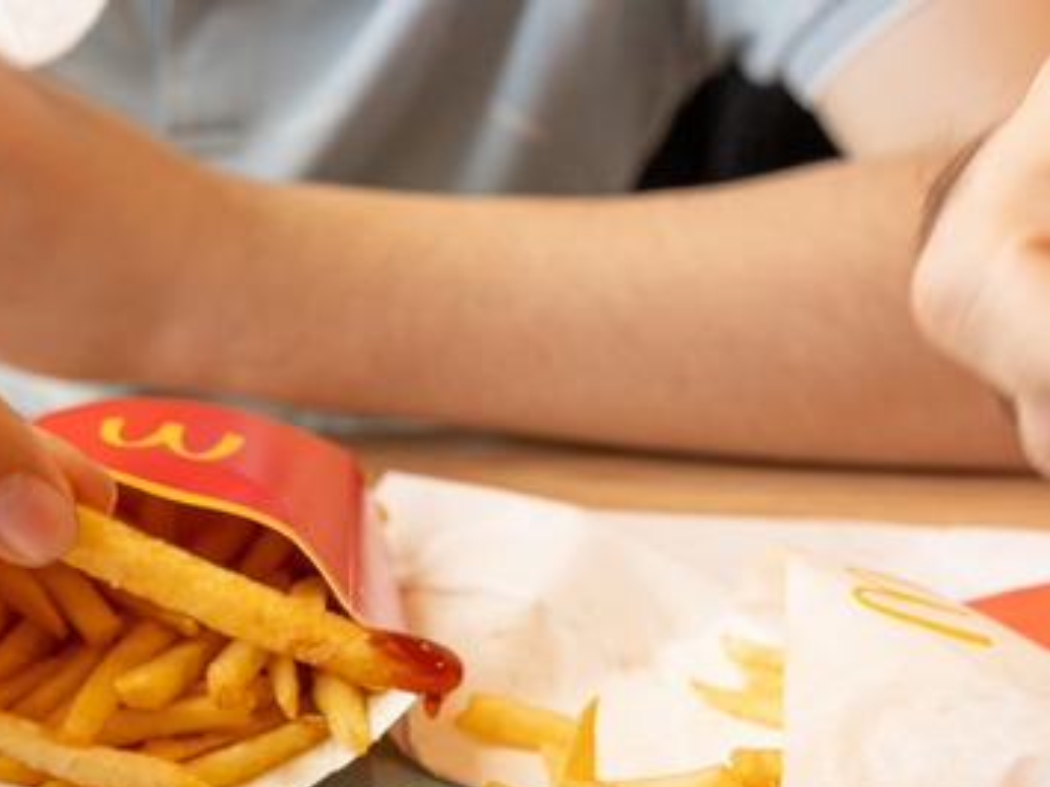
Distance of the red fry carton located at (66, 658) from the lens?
53.7 centimeters
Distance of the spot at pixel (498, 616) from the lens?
58.2 centimeters
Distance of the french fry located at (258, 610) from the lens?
50.9 centimeters
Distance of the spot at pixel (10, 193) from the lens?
65.5 centimeters
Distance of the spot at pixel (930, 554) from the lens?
63.0 centimeters
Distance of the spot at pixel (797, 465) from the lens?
69.3 centimeters
